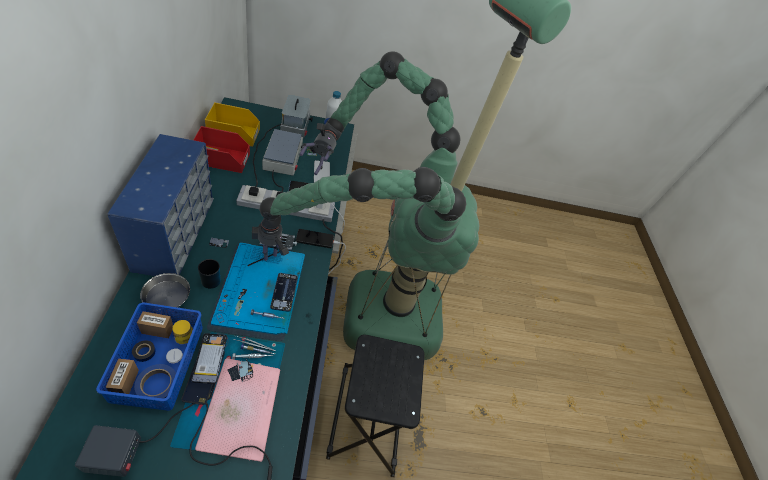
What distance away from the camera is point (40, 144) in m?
1.003

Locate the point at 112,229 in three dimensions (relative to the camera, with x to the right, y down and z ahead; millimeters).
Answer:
(-867, -34, 1398)

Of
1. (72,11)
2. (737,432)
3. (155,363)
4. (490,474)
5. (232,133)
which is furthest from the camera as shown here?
(737,432)

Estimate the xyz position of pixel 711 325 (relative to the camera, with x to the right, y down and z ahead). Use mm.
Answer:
(2001, 522, 2677)

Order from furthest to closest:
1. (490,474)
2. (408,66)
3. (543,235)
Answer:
(543,235)
(490,474)
(408,66)

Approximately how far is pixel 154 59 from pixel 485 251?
221.9 centimetres

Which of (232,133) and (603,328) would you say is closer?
(232,133)

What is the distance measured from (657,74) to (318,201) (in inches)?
92.17

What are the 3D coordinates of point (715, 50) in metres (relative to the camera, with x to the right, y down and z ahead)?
(1.856, -1.061, 2.452)

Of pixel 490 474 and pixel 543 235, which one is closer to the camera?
pixel 490 474

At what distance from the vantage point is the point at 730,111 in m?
2.727

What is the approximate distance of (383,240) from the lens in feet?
9.408

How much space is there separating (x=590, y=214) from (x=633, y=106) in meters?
0.955

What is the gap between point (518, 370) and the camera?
245.7 cm

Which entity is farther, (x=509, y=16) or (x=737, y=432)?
(x=737, y=432)

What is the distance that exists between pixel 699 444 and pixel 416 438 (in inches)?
63.07

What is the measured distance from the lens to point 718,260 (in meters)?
2.709

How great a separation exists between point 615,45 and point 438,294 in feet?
5.634

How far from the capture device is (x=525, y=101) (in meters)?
2.757

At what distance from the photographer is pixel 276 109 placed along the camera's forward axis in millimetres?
2277

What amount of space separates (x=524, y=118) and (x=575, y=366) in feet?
5.145

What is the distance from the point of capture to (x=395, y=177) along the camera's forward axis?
1.318m

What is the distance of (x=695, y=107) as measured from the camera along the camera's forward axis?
2.720m
